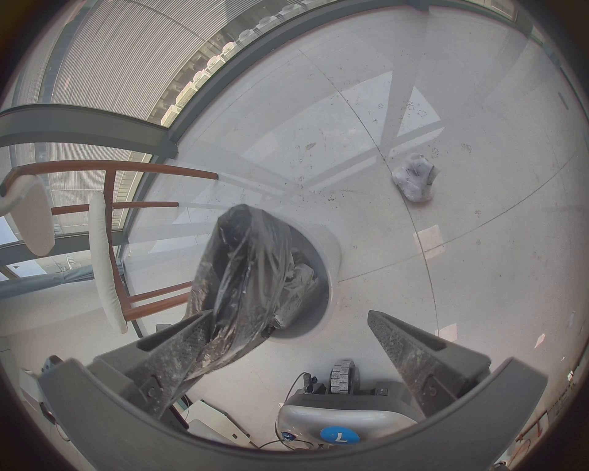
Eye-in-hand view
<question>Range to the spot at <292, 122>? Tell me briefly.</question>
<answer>Looks like 437 mm.</answer>
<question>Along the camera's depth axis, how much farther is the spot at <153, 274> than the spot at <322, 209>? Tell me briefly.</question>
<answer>508 mm, approximately.</answer>
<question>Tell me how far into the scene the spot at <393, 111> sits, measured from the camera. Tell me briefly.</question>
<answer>321 mm from the camera.</answer>
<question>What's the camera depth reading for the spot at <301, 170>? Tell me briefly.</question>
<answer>Depth: 447 mm.</answer>
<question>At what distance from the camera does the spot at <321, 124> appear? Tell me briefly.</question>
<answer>405 mm.</answer>
